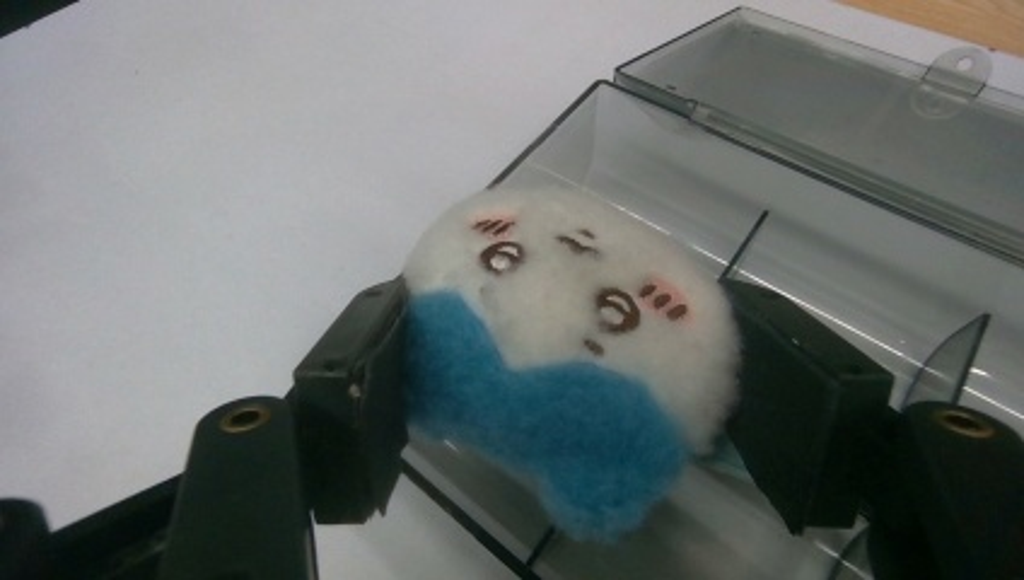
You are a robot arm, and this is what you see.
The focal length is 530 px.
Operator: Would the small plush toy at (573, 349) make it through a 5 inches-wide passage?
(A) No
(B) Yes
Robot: (B)
